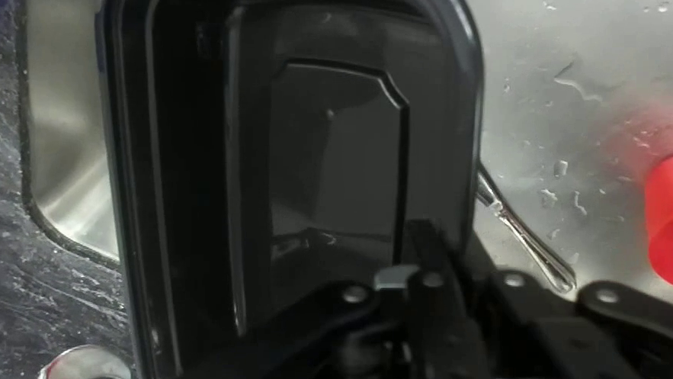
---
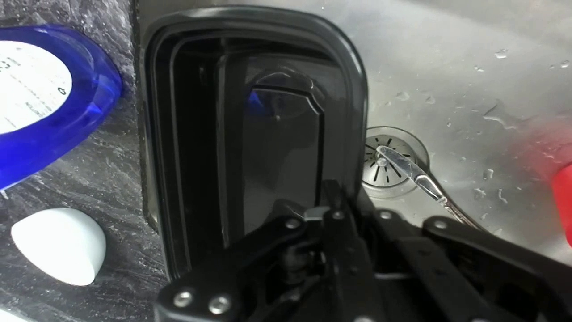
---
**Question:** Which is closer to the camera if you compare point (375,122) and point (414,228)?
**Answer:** point (414,228)

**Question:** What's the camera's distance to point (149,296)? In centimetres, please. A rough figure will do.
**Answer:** about 50 cm

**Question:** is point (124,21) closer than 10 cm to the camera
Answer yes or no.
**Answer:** no

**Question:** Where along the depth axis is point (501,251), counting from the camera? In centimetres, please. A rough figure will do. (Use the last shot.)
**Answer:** about 10 cm

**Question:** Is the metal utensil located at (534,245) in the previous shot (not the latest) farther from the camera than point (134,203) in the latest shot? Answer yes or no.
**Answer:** yes

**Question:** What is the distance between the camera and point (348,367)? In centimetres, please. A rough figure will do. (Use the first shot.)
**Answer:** about 12 cm

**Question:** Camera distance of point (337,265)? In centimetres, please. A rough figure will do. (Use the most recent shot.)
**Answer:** about 9 cm

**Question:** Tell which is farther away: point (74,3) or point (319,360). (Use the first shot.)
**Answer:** point (74,3)

